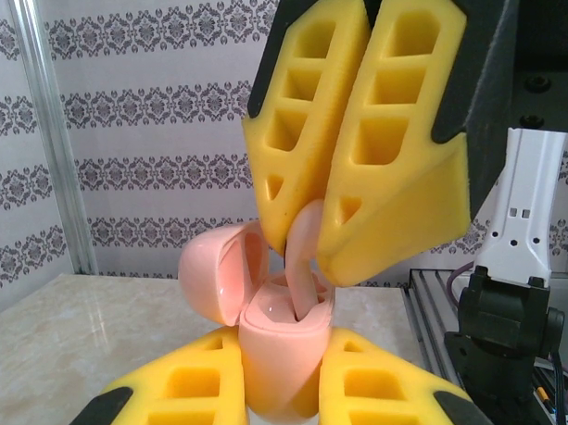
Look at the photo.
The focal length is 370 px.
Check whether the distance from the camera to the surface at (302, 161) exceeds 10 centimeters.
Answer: No
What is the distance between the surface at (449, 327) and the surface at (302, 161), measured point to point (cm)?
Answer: 54.2 centimeters
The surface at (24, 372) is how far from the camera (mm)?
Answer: 482 millimeters
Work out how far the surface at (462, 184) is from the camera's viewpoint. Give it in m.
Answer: 0.076 meters
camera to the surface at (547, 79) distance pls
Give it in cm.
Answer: 10.3 centimeters
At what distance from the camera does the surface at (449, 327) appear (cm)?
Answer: 53.6 centimeters
